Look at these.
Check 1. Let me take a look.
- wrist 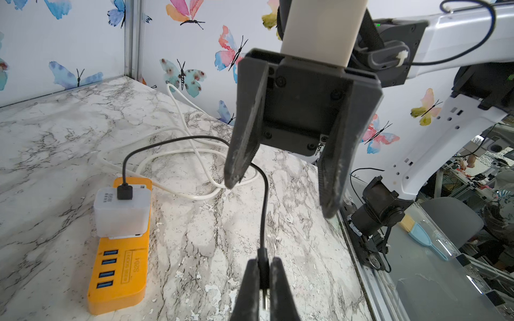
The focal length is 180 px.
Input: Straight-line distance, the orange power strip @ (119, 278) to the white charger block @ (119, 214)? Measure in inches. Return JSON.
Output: {"answer_in": 2.5}
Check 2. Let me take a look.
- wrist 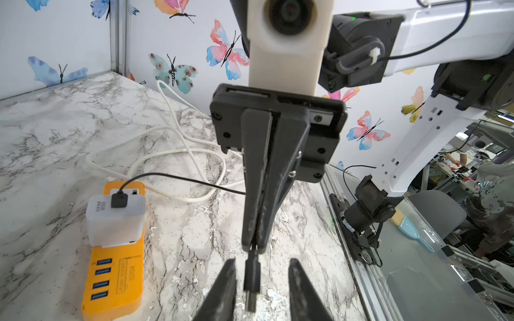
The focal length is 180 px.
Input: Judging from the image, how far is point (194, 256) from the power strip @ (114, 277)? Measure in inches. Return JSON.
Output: {"answer_in": 4.0}
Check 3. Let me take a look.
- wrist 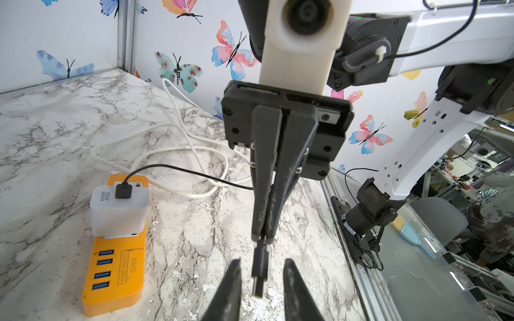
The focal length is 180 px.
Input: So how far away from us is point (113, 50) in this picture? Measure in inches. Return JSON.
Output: {"answer_in": 20.3}
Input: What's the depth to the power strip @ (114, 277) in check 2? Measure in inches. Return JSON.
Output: {"answer_in": 7.6}
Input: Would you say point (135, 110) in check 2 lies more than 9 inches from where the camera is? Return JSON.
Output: {"answer": true}
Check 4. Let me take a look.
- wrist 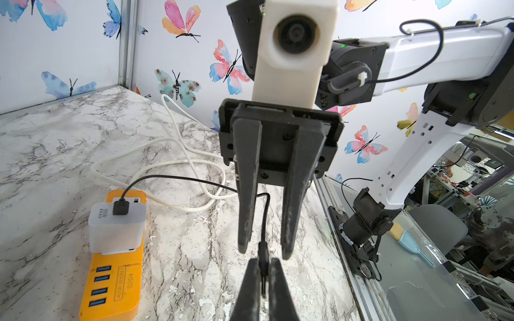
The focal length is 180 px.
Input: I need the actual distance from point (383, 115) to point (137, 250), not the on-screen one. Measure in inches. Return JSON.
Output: {"answer_in": 30.7}
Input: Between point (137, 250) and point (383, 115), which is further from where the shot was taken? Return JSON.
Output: {"answer": "point (383, 115)"}
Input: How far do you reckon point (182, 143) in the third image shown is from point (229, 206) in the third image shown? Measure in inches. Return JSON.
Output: {"answer_in": 7.5}
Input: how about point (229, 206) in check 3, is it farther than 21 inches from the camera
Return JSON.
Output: {"answer": false}
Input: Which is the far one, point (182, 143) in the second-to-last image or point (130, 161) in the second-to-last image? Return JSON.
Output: {"answer": "point (182, 143) in the second-to-last image"}
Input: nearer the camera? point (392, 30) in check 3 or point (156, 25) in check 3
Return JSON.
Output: {"answer": "point (392, 30) in check 3"}
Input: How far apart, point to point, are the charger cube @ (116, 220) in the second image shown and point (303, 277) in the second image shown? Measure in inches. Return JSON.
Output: {"answer_in": 8.1}
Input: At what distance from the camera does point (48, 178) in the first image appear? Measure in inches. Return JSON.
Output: {"answer_in": 10.3}
